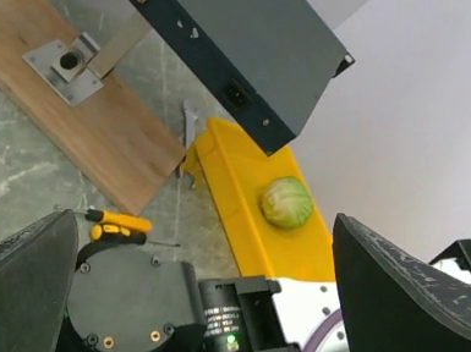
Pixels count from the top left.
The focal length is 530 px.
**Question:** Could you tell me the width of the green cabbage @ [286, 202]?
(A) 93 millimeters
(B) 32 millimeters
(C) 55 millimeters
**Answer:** A

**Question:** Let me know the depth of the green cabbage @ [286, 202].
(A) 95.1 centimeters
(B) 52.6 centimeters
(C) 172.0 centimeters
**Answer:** A

